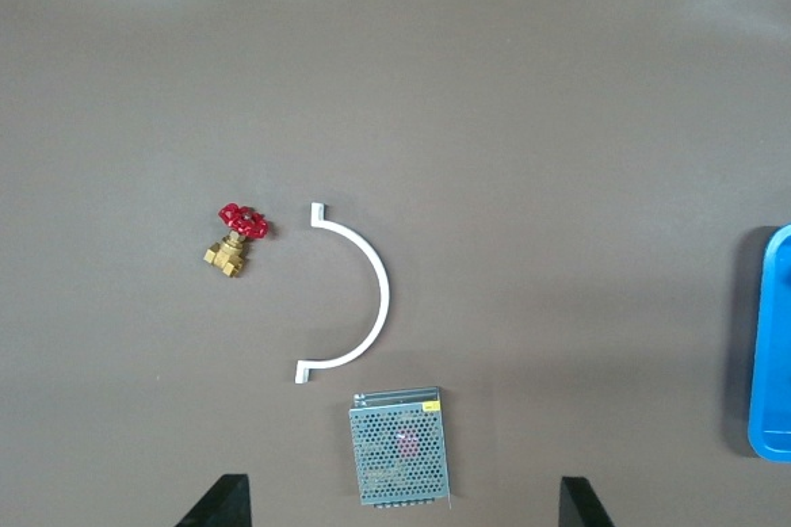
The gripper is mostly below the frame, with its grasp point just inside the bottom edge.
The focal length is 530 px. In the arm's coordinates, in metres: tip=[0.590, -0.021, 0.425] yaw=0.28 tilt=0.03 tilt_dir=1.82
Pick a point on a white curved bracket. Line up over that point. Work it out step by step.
White curved bracket: at (317, 209)
Going straight down, the gripper lands at: (429, 339)
Offset right in the picture ≈ -0.116 m
Offset up in the picture ≈ 0.144 m
Picture right, in the arm's axes = (cos(yaw), sin(yaw)) = (cos(0.28), sin(0.28)) = (0.961, 0.276)
Picture up, in the arm's axes = (-sin(yaw), cos(yaw)) = (-0.276, 0.961)
Move = offset right * picture right + offset up * picture up = -0.116 * (0.961, 0.276) + 0.144 * (-0.276, 0.961) = (-0.151, 0.106) m
New position = tip + move = (0.590, -0.021) + (-0.151, 0.106) = (0.439, 0.085) m
Distance to move = sqrt((-0.151)^2 + 0.106^2) = 0.184 m
Already lined up (within 0.02 m)? 0.184 >= 0.02, so no
